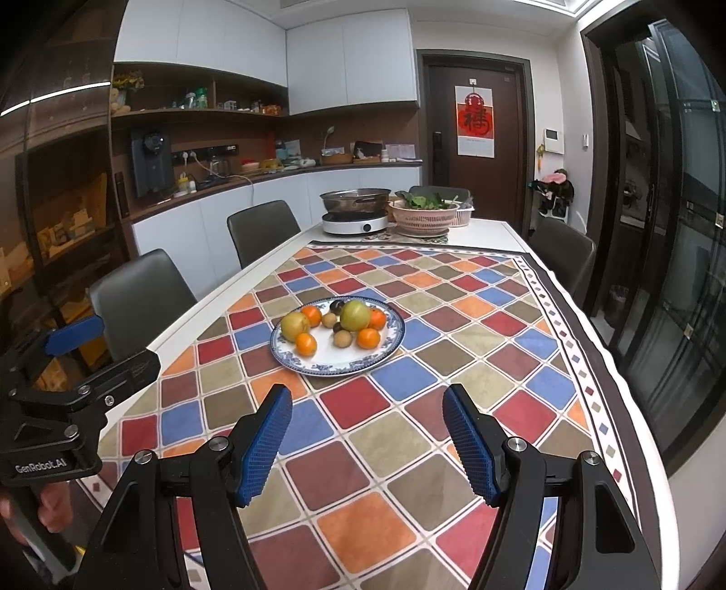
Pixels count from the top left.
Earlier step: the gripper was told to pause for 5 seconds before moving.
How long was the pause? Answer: The pause was 5 seconds.
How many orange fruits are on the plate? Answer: Four orange fruits.
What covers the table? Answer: The table has a colourful cloth with a diamond-shaped tile pattern.
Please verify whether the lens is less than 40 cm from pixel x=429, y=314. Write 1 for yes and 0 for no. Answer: 0
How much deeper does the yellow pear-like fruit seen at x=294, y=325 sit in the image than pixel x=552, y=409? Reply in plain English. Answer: About 13.5 cm further away.
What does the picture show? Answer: Gripper jaws reach over a dining table with a plate of fruit, a pan on a cooker and a basket of greens, in a room with white cabinets and a dark door.
